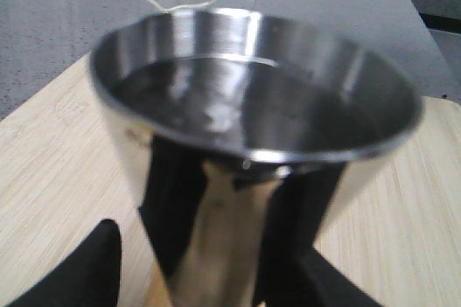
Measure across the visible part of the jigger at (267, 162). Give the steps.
Physical span ≈ 5.4 cm
Edge pixels: (134, 200), (418, 120)
Apparent span = √((418 - 134)² + (200 - 120)²) = 295 px
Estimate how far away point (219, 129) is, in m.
0.10
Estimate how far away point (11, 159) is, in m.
0.22
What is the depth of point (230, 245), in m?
0.07
